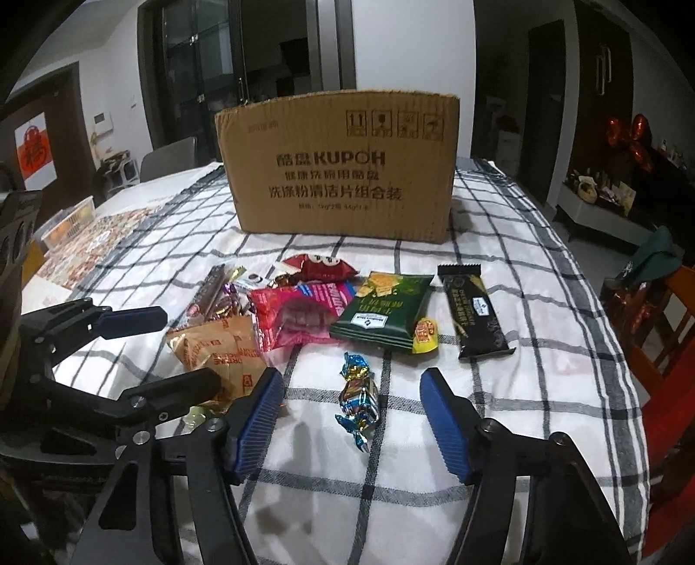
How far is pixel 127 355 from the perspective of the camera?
17.3 centimetres

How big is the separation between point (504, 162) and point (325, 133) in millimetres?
3508

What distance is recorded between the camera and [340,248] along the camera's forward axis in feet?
0.870

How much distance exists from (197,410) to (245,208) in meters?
0.221

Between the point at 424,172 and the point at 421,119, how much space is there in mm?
49

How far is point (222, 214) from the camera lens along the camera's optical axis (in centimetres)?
36.3

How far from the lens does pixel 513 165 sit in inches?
103.77

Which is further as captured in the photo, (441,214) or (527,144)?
(527,144)

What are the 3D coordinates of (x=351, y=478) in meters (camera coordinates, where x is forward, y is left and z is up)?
(0.116, 0.000, -0.092)

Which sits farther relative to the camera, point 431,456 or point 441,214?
point 441,214

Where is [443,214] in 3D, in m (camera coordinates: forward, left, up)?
(0.238, -0.089, 0.081)

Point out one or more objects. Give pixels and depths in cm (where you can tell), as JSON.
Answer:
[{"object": "red packet", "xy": [321, 267], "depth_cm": 19.9}, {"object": "pink packet", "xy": [299, 317], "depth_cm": 17.4}, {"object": "dark bar", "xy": [475, 317], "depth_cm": 18.0}, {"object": "plastic tub", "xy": [69, 217]}, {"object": "patterned mat", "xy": [87, 243]}, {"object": "red-draped chair", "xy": [669, 391]}]

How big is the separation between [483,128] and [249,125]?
137.45 inches

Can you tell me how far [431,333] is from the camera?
0.167m

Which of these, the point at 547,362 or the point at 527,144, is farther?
the point at 527,144

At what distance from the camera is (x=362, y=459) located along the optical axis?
0.407 feet

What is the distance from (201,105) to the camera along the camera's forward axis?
1.247 meters

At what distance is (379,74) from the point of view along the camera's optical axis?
96.6 cm
